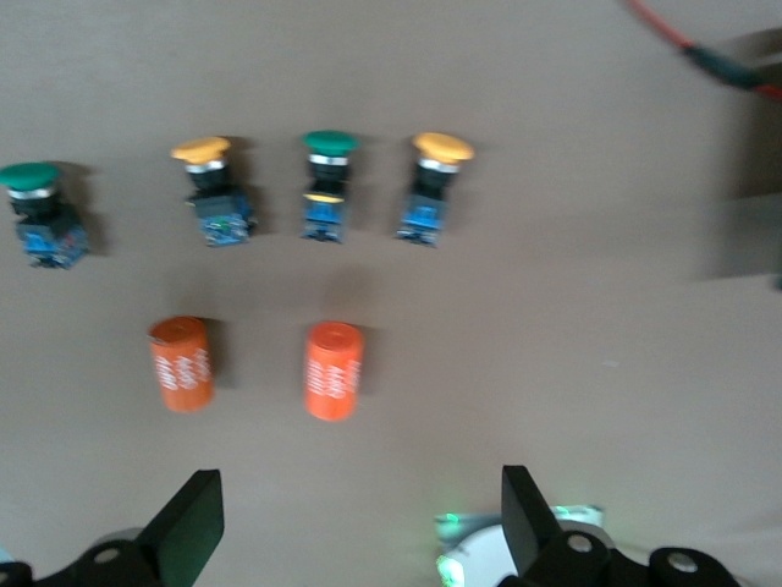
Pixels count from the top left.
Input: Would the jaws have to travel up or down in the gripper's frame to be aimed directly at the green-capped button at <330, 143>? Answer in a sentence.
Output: You'd move up.
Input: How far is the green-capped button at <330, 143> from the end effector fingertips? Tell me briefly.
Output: My estimate: 0.244 m.
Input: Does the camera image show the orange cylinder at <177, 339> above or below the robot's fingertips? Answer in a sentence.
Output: The orange cylinder at <177, 339> appears above the robot's fingertips in the camera image.
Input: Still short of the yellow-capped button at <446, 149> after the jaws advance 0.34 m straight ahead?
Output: Nope.
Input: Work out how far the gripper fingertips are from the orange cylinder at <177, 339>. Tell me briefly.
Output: About 0.311 m.
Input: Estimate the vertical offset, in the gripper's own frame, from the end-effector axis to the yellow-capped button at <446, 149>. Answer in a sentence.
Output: Move 0.150 m up.
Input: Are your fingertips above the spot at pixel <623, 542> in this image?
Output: Yep.
